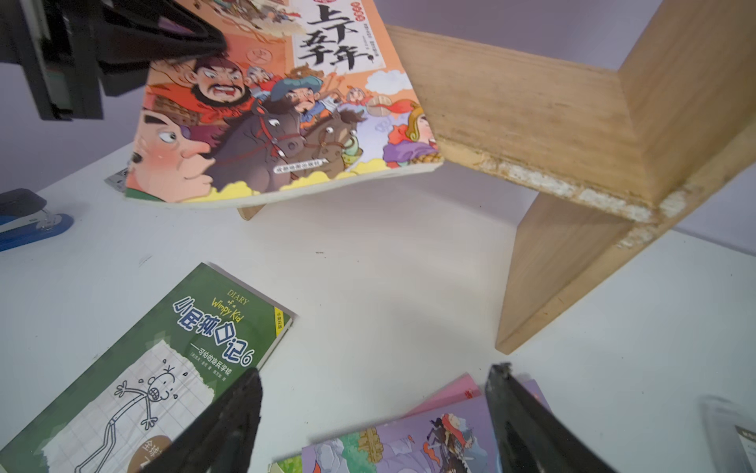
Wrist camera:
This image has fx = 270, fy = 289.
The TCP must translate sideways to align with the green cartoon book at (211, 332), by 17.6 cm left.
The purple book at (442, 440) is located 19.9 cm from the end effector's fingertips.
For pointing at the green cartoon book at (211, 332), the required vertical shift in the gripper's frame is down.
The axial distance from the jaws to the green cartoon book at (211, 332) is 14.9 cm.
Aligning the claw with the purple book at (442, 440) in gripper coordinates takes 6.3 cm right and 17.5 cm down.
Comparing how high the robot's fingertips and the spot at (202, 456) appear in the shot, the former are higher.
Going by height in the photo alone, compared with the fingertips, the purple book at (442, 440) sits lower.
